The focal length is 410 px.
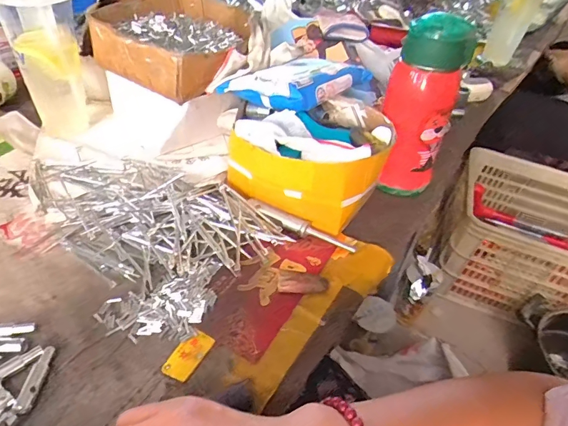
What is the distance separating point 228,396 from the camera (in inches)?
12.98

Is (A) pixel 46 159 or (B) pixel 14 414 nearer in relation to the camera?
(B) pixel 14 414

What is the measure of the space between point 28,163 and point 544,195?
1305 millimetres

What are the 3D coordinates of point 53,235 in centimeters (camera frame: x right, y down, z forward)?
(-24.5, 2.4, 44.0)

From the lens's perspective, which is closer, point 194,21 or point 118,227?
point 118,227

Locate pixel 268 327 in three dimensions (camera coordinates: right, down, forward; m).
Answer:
(-0.014, 0.104, 0.376)

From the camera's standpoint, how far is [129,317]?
373 millimetres

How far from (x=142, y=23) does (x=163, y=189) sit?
0.827 feet

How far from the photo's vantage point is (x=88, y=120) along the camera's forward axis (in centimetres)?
59.9

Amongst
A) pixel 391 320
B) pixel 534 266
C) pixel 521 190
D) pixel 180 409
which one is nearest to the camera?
pixel 180 409

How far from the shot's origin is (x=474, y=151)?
1303 mm

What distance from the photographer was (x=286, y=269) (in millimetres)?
424

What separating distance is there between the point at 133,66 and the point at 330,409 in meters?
0.424

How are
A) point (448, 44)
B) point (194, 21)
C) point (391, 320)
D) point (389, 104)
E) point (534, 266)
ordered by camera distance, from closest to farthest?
point (448, 44), point (389, 104), point (194, 21), point (391, 320), point (534, 266)

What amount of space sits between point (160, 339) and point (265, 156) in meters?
0.202

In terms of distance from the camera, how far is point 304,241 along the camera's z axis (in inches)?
18.19

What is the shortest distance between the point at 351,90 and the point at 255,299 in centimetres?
37.3

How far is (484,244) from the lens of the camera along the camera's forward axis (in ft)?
3.386

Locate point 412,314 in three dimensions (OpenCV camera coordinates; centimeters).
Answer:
(32.8, 25.9, 105.0)

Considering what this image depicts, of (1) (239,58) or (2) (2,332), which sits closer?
(2) (2,332)

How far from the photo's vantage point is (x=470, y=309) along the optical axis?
113.8 centimetres

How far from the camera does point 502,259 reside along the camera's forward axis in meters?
1.038

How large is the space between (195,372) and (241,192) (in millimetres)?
224
